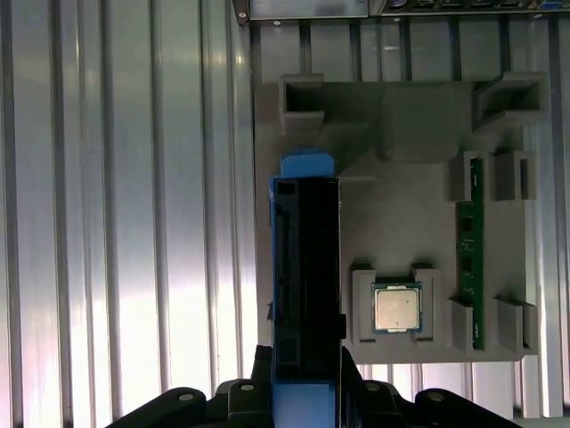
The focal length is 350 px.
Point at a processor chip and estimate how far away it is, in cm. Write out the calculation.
Location: (396, 300)
Endpoints: (397, 284), (397, 332)
Size in the image = 332 − 284 = 48 px
Physical size ≈ 3.5 cm
Distance = focal length × physical size ÷ size in the image = 350 × 3.5 ÷ 48 = 25.5 cm
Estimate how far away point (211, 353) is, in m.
0.279
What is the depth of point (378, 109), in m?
0.271
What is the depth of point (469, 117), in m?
0.269
